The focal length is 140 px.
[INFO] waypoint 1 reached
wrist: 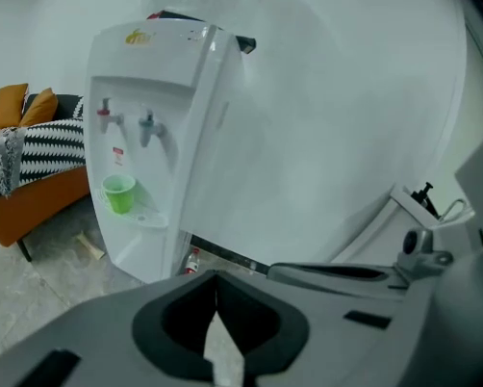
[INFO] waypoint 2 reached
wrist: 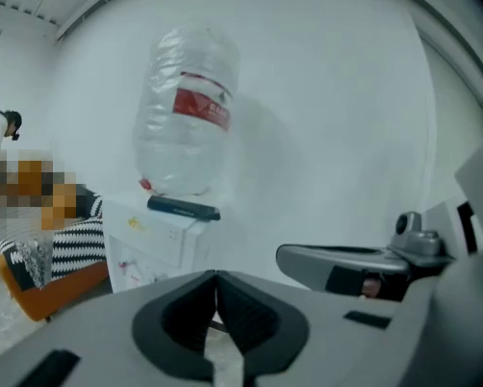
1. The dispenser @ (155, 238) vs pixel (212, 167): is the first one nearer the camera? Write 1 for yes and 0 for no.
1
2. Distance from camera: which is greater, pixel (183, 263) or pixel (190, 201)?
pixel (190, 201)
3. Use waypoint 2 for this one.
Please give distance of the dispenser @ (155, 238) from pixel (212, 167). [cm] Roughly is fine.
24
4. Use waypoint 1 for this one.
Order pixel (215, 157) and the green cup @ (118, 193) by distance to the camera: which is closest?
green cup @ (118, 193)
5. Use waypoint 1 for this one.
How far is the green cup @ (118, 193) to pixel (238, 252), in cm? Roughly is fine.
67
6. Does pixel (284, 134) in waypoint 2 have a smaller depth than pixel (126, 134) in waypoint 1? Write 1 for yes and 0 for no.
0
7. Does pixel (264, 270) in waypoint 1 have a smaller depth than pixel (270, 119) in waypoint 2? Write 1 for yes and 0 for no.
0
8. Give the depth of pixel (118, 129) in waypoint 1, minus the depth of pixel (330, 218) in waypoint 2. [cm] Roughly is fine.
-31
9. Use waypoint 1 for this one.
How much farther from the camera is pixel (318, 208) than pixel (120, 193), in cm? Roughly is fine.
37
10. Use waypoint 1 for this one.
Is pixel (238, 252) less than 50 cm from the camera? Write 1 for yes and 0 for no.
0
